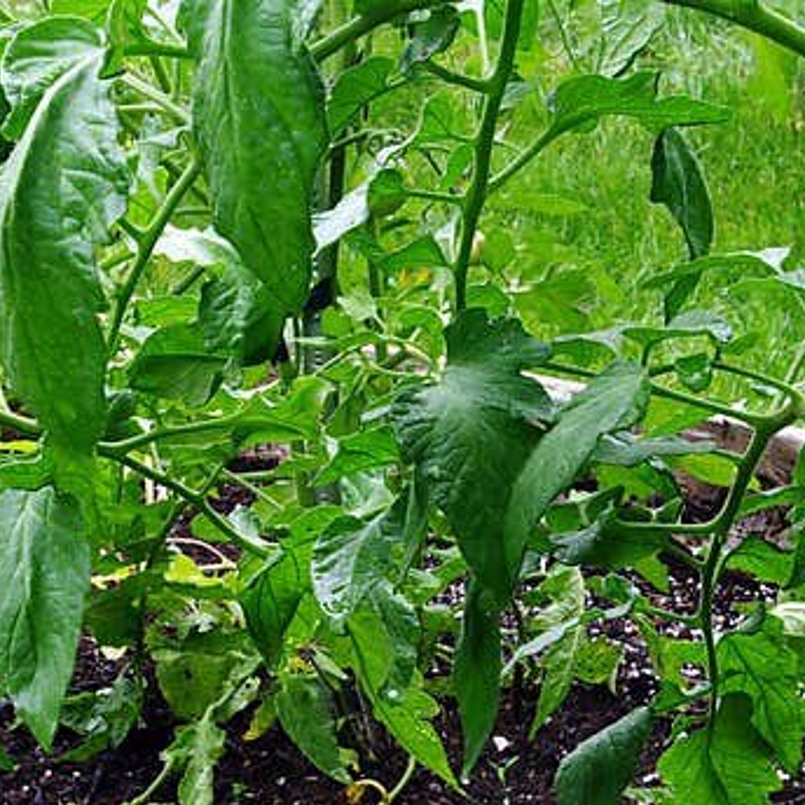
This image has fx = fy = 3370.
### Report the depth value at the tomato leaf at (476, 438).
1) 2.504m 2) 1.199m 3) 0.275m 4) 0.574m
2

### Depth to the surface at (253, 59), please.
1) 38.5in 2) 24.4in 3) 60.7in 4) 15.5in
1

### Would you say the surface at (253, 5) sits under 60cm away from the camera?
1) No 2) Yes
1

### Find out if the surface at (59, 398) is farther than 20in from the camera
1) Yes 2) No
1

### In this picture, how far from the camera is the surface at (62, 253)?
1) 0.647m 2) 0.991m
2

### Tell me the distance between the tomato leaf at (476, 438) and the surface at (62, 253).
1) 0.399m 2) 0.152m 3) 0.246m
3

